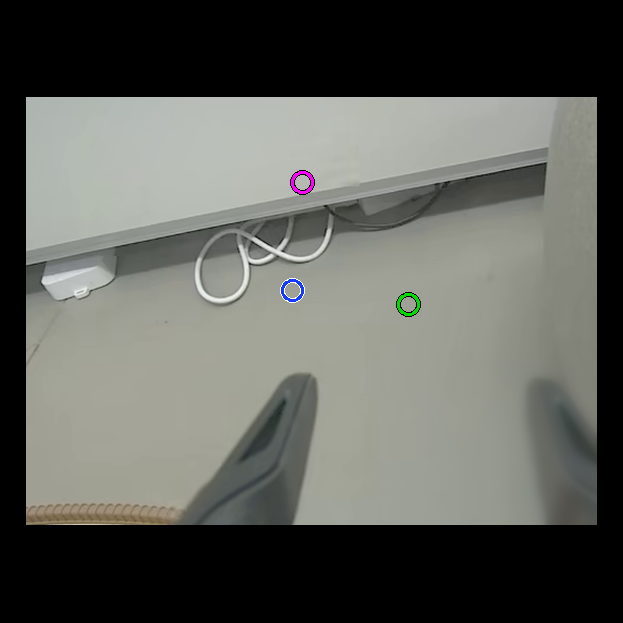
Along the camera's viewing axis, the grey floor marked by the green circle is 0.630 m out.
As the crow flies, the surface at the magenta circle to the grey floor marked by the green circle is 0.207 m.
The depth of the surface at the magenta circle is 0.701 m.
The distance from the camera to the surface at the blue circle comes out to 0.712 m.
